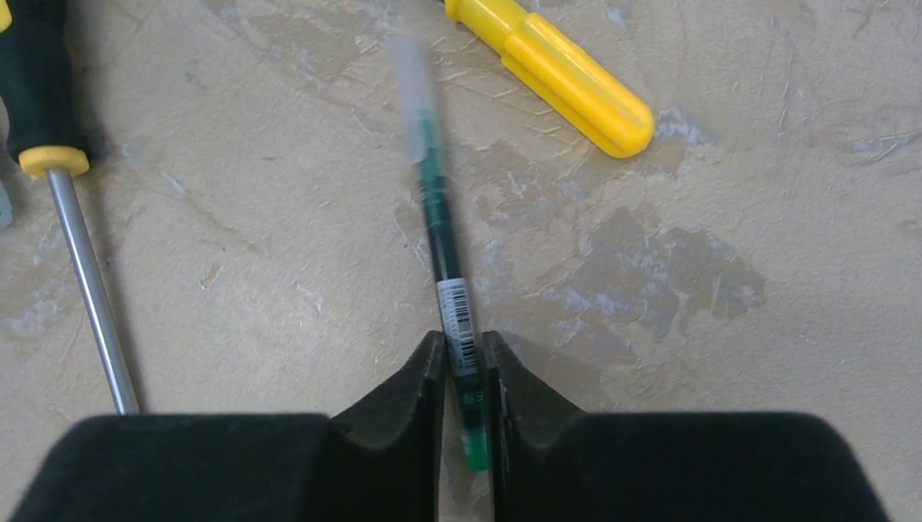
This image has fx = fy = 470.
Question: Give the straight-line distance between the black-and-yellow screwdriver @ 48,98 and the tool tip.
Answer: ~15.4cm

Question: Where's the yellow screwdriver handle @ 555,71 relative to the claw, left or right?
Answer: right

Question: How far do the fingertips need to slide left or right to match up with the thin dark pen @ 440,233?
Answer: left by 0.7cm

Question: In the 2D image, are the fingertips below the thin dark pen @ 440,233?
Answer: yes

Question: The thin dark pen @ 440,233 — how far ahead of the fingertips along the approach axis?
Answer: ~3.0cm

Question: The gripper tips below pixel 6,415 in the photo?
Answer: no

